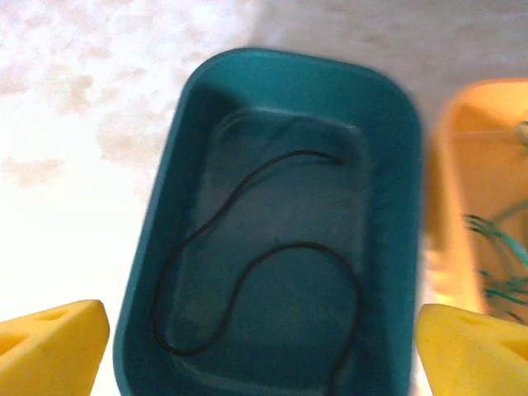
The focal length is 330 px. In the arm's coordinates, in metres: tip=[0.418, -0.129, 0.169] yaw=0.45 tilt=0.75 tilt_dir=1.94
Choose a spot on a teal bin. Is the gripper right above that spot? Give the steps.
Teal bin: pixel (272, 282)
Where the gripper would land: (245, 306)
Gap right in the picture ~ 0.021 m
Gap up in the picture ~ 0.018 m
Picture right, in the arm's axes = (cos(yaw), sin(yaw)) = (cos(0.45), sin(0.45)) = (0.900, 0.435)
Picture up, in the arm's axes = (-sin(yaw), cos(yaw)) = (-0.435, 0.900)
Move = gap right * picture right + gap up * picture up = 0.021 * (0.900, 0.435) + 0.018 * (-0.435, 0.900) = (0.011, 0.025) m
Target = tip + move = (0.418, -0.129) + (0.011, 0.025) = (0.429, -0.104) m
Length of the move = sqrt(0.011**2 + 0.025**2) = 0.027 m
Lined up (within 0.02 m)? 0.027 >= 0.02, so no
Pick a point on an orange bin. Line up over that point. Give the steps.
Orange bin: pixel (477, 167)
Where the gripper would land: (245, 306)
Gap right in the picture ~ 0.195 m
Gap up in the picture ~ 0.114 m
Picture right, in the arm's axes = (cos(yaw), sin(yaw)) = (cos(0.45), sin(0.45)) = (0.900, 0.435)
Picture up, in the arm's axes = (-sin(yaw), cos(yaw)) = (-0.435, 0.900)
Move = gap right * picture right + gap up * picture up = 0.195 * (0.900, 0.435) + 0.114 * (-0.435, 0.900) = (0.126, 0.187) m
Target = tip + move = (0.418, -0.129) + (0.126, 0.187) = (0.544, 0.058) m
Length of the move = sqrt(0.126**2 + 0.187**2) = 0.225 m
Lined up before moving (within 0.02 m)? 0.225 >= 0.02, so no
